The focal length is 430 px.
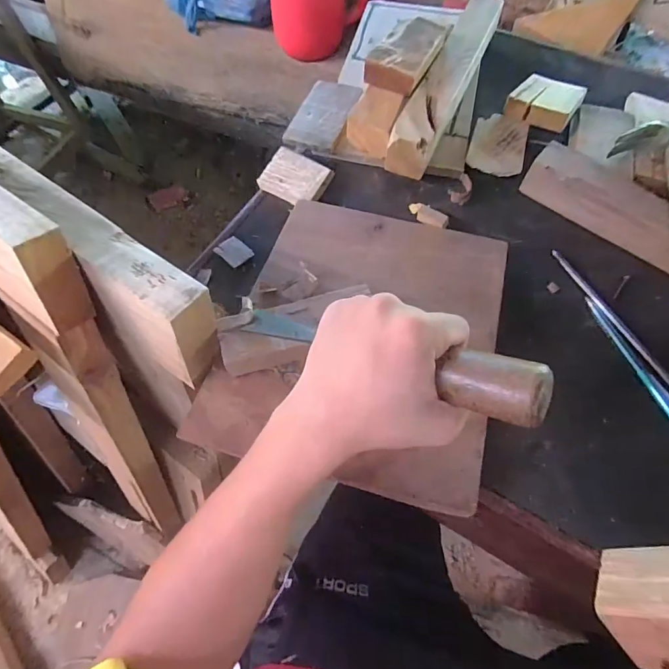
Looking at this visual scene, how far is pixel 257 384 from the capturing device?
0.362m

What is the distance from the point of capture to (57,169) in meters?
1.427

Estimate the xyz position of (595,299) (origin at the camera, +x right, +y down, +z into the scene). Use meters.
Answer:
(0.246, -0.033, 0.406)

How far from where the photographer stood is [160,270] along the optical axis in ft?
1.005

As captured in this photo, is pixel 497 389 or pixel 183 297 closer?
pixel 497 389

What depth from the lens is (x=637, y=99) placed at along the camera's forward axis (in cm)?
50.5

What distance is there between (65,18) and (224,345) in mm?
1175

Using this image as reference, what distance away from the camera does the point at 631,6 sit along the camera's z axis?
1.967 feet

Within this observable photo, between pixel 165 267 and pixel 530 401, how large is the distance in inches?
9.97

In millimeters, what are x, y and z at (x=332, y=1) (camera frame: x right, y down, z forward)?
(-3, -587, 733)

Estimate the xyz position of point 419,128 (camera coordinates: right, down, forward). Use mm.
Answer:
(87, -210, 430)

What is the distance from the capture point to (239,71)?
90.6cm

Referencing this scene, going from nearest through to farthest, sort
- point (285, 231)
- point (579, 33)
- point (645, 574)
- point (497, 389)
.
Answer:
point (497, 389) → point (645, 574) → point (285, 231) → point (579, 33)

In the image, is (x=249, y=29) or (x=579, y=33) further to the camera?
(x=249, y=29)

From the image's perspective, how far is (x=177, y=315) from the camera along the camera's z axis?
28.9 cm

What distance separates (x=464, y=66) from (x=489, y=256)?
0.779 feet

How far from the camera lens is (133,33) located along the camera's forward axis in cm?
101.8

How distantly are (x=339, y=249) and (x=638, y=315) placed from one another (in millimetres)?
291

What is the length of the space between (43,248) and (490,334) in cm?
35.5

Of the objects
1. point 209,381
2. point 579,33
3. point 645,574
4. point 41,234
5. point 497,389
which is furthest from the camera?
point 579,33

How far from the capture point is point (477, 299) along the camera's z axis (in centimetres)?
38.1

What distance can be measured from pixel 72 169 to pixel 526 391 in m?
1.705

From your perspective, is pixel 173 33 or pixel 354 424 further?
pixel 173 33
